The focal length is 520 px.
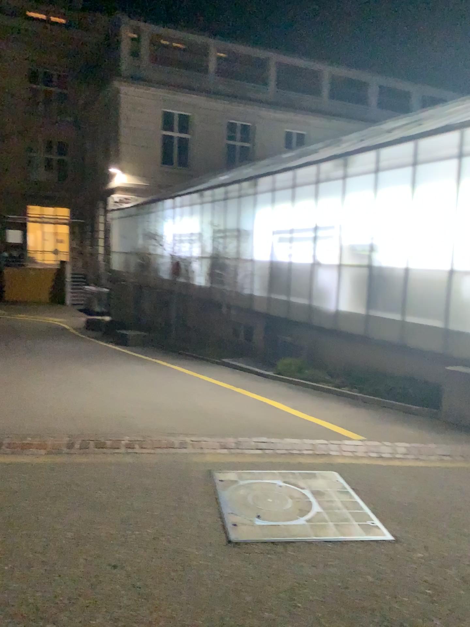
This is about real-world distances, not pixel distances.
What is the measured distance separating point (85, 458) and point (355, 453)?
2417 mm

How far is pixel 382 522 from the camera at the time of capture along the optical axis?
3.59 m

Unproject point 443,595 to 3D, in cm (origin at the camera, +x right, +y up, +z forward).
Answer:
(113, -155, 280)

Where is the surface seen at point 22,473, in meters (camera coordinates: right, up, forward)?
(-1.64, -1.28, 4.01)

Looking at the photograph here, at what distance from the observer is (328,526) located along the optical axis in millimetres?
3453

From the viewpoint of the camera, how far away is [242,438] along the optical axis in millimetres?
4977

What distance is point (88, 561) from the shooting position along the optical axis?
9.61ft

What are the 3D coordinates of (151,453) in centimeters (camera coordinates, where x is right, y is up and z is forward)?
(-72, -128, 455)

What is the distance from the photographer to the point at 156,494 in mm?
3787

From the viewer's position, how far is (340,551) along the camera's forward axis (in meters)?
3.17

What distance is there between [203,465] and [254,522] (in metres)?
1.01

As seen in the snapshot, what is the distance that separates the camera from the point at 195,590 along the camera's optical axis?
2723mm

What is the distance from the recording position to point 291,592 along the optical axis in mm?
2748

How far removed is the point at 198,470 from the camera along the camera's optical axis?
427 centimetres
